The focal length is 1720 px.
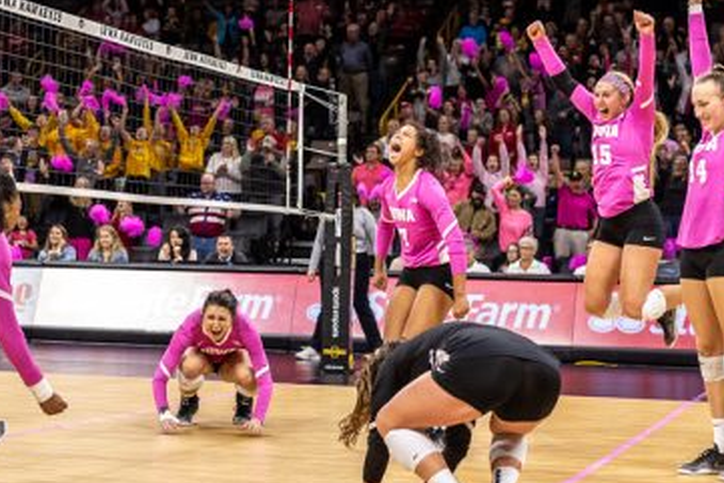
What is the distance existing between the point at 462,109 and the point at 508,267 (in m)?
4.30

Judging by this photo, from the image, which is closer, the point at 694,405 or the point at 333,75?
the point at 694,405

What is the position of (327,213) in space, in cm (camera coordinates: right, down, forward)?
(-29, -24, 1453)

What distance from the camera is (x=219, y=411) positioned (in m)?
11.3

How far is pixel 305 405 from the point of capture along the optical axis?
476 inches

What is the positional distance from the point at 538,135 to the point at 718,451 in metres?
12.5

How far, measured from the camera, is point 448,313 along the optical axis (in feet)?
32.0

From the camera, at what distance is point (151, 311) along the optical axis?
18349mm

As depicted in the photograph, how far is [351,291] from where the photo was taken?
14.9 meters

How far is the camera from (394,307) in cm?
946

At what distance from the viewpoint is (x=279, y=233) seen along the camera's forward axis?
20481 millimetres

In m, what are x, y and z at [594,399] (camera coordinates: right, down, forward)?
(1.74, 1.18, 13.14)

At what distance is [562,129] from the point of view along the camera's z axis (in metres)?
21.2

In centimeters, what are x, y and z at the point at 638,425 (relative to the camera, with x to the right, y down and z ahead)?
(177, 118, 1126)

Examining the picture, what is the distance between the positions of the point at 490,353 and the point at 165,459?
9.38 feet

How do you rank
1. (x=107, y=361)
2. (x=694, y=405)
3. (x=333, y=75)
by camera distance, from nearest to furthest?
(x=694, y=405)
(x=107, y=361)
(x=333, y=75)

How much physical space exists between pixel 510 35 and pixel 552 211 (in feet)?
13.7

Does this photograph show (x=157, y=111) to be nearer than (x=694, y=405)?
No

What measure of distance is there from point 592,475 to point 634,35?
15032mm

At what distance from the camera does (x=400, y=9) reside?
85.8ft

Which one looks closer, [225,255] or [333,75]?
[225,255]

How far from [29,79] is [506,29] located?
6.79 m

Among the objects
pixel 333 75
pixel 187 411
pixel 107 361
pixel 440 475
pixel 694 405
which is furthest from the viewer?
pixel 333 75
